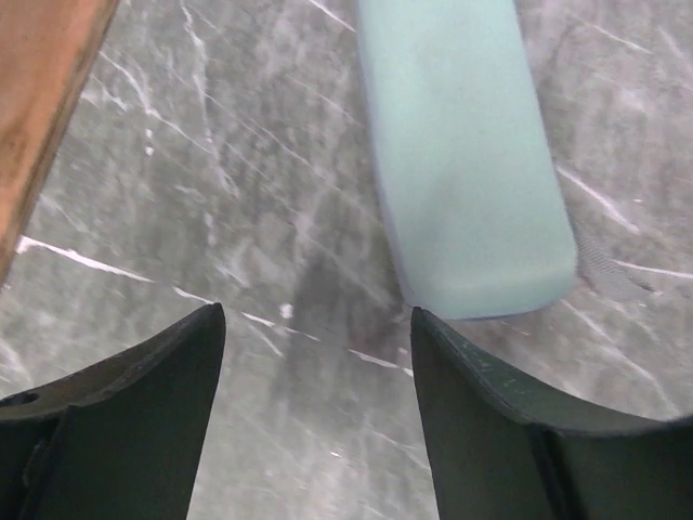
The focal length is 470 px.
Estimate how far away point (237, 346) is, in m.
0.239
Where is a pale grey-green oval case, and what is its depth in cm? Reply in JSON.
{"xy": [469, 190], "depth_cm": 18.3}
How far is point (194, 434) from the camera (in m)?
0.125
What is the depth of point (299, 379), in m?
0.232
